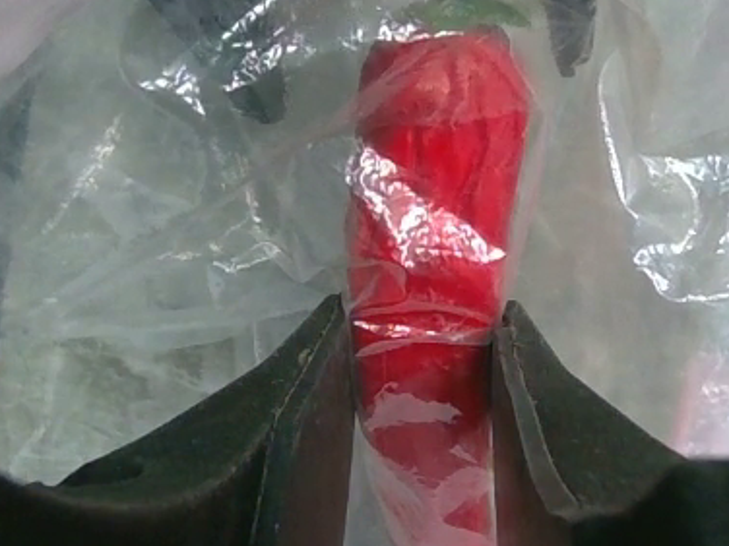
Is the spot at pixel (316, 335) at less than 0.2 metres from the camera? Return a boolean.
=> True
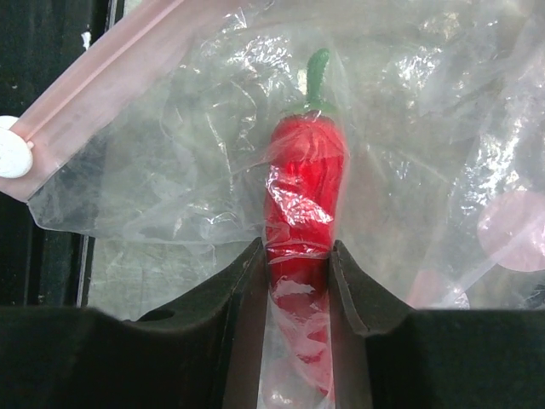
Is the spot at pixel (102, 132) at less than 0.34 metres from the camera? Return a boolean.
=> True
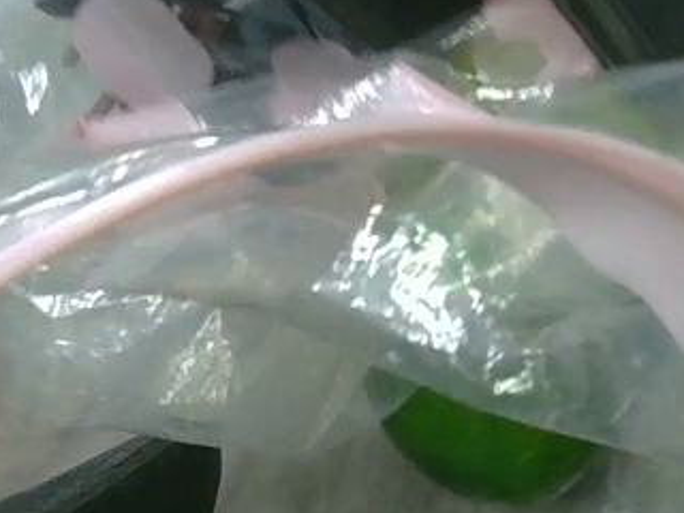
Is the spot at pixel (125, 428) at less than 0.11 metres from the camera? Return a boolean.
=> False
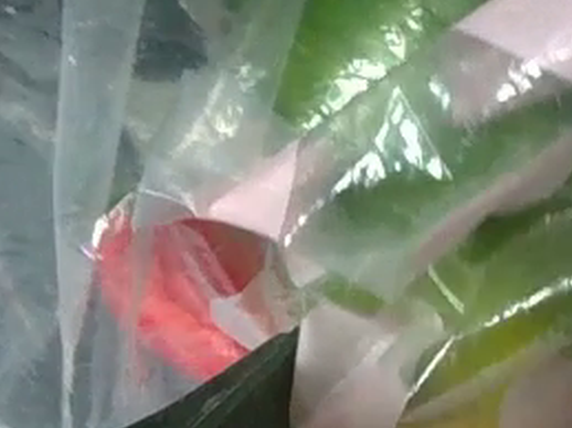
Is the spot at pixel (49, 336) at less than 0.7 metres from the camera? Return a boolean.
=> True
